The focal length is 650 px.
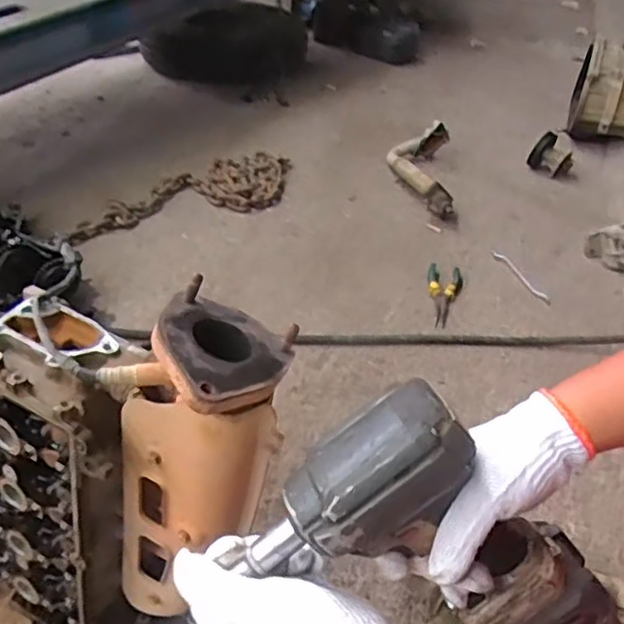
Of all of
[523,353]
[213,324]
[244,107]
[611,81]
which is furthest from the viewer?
[244,107]

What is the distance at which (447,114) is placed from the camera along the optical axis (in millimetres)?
2168

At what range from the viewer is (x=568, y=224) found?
1.579 m

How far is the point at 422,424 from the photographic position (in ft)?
1.192

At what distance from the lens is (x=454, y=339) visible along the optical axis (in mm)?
1162

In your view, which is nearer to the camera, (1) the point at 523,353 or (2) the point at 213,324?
(2) the point at 213,324

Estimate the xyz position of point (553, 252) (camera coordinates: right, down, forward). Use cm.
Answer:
(54.4, -13.5, 145.7)

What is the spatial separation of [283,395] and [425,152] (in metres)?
1.045

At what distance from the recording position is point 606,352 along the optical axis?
3.830ft

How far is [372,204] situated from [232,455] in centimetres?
124.5

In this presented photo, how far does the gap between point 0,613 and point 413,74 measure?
230.6cm

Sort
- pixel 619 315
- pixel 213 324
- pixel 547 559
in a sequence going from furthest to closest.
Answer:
pixel 619 315 > pixel 213 324 > pixel 547 559

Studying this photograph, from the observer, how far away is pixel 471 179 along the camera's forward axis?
5.718ft

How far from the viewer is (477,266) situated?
140.2cm

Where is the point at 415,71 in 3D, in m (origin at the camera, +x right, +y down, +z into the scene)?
(0.405, -0.938, 2.520)

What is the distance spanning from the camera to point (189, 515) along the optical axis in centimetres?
56.3

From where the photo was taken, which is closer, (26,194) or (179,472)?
(179,472)

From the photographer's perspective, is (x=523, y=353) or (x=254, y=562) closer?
(x=254, y=562)

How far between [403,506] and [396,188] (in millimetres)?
1458

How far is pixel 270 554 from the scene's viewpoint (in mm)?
400

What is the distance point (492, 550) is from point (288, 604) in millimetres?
161

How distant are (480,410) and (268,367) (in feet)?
2.141

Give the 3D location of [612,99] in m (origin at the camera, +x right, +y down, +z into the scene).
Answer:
(0.863, -0.609, 1.852)
